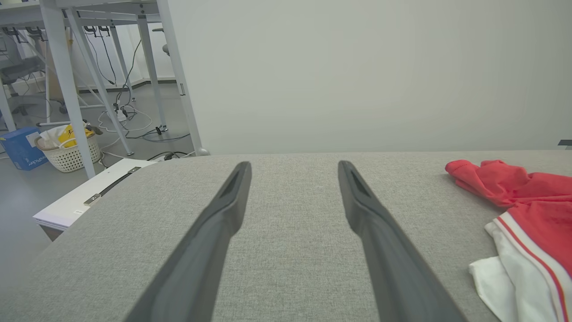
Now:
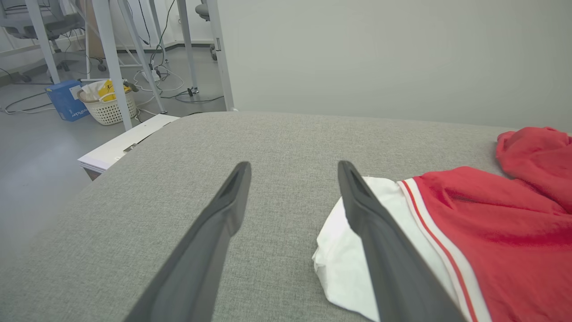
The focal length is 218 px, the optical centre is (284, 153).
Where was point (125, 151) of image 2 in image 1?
[86, 203]
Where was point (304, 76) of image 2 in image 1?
[268, 114]
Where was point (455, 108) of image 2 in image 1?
[409, 134]
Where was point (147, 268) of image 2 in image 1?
out of view
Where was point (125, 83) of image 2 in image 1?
[87, 127]
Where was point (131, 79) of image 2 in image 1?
[95, 121]
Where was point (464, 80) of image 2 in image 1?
[412, 109]
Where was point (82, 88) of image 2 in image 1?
[40, 135]
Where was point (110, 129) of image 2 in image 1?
[71, 176]
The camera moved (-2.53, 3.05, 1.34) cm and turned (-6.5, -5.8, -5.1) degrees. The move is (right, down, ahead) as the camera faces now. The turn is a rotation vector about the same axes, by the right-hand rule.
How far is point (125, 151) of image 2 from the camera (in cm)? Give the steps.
In image 1: (86, 203)
Lens distortion: too large to triangulate
Depth ~ 66.3 cm
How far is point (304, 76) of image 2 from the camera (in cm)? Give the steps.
In image 1: (268, 114)
Lens distortion: small
With the camera's turn undone = (268, 114) rotated by (6.5, 5.8, 5.1) degrees = (295, 88)
Parallax in y = 88 - 76 = 12 px
Pixels from centre = 88 - 153 = -65 px
Depth = (focal length * move down - pixels from centre * move ahead) / parallax = (218 * 3.05 - (-65) * 1.34) / 12 = (664.9 - (-87.1)) / 12 = 752 / 12 = 62.7 cm
